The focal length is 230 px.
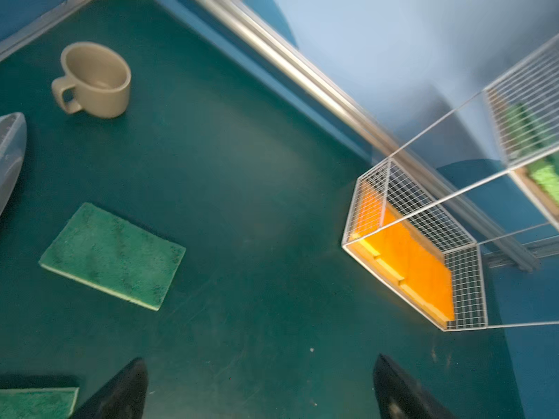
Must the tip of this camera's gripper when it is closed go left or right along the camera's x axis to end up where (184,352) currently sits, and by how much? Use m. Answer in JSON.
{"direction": "left", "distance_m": 0.097}

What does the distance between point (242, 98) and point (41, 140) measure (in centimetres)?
29.9

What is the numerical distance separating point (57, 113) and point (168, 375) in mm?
308

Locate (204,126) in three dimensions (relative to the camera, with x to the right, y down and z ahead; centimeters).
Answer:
(-12.0, -12.2, 36.8)

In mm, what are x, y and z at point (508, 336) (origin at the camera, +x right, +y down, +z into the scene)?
(574, 300, 624)

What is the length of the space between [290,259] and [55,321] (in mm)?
277

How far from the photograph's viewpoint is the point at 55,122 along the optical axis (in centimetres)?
25.8

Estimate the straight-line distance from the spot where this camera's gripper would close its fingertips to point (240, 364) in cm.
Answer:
21.6

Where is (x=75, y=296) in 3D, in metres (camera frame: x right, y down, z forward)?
(-0.201, 0.080, 0.211)

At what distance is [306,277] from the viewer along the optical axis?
36.4 cm

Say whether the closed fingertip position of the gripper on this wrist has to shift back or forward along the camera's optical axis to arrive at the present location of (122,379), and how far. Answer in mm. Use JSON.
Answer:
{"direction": "back", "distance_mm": 22}

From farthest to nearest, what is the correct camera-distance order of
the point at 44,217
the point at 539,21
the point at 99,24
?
the point at 539,21 → the point at 99,24 → the point at 44,217

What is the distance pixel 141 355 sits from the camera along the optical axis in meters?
0.223

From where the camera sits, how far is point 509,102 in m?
0.318

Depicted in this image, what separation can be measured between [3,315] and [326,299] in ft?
1.204

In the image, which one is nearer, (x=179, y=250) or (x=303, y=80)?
(x=179, y=250)

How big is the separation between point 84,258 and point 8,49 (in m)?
0.260

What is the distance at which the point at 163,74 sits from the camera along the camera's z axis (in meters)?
0.364

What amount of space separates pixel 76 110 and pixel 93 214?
4.70 inches

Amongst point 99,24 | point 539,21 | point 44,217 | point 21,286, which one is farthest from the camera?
point 539,21

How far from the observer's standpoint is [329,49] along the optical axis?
0.454 metres

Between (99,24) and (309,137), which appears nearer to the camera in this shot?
(99,24)

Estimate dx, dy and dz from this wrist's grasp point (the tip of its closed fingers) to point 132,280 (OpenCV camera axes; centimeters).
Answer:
(-14.6, 1.5, 13.7)

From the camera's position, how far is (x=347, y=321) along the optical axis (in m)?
0.374

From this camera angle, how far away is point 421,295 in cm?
45.5

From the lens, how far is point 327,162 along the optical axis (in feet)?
1.638

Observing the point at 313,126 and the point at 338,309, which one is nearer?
the point at 338,309
